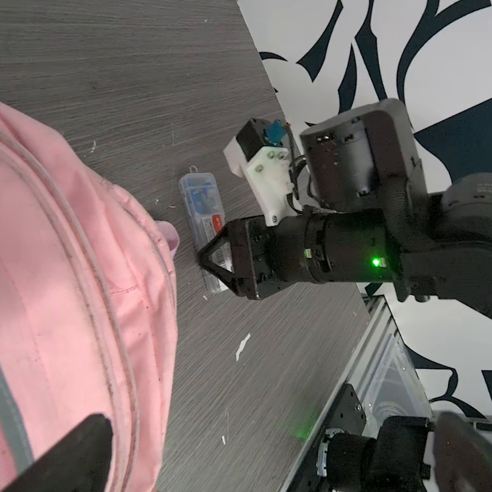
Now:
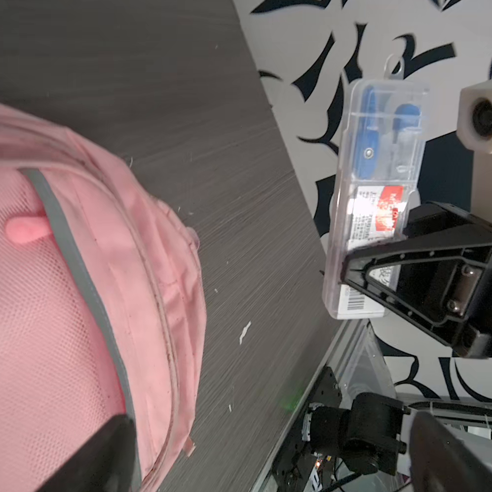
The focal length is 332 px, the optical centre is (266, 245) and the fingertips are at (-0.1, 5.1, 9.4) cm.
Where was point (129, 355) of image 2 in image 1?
[35, 390]
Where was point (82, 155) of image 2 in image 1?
out of view
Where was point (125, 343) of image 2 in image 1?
[27, 374]
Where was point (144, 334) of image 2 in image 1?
[66, 359]
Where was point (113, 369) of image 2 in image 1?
out of view
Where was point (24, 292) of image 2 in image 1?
out of view
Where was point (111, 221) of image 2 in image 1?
[17, 204]
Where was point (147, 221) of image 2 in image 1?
[93, 209]
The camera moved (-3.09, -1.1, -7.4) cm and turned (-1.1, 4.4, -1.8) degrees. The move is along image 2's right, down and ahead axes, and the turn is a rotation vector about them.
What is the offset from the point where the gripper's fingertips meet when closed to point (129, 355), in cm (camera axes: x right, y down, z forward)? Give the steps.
Same point in image 1: (35, 390)
Lens distortion: small
Without the rotation = (35, 390) rotated by (1.1, -4.4, 1.8) degrees = (-8, 383)
Parallax in x = -8 - 129 = -137 px
Pixels from centre = -8 - 266 = -274 px
Depth = (focal length * move right - pixels from centre * move ahead) / parallax = (332 * (-3.09) - (-274) * (-7.4)) / (-137) = (-1025.88 - 2027.6) / (-137) = -3053.48 / (-137) = 22.3 cm
Right of the camera ~ -9.3 cm
Down from the camera ~ 6.9 cm
Offset = (right, down, depth) - fingertips = (-9.3, 6.9, 22.3) - (-0.1, 5.1, 9.4) = (-9.2, 1.8, 12.9) cm
Between the fingers? no
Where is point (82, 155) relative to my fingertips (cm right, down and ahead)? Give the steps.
Same point in image 1: out of view, so can't triangulate
Depth ~ 25.5 cm
Right of the camera ~ -14.3 cm
Down from the camera ~ -6.5 cm
Offset = (right, down, depth) - fingertips = (-14.3, -6.5, 25.5) - (-0.1, 5.1, 9.4) = (-14.2, -11.6, 16.1) cm
Between the fingers? no
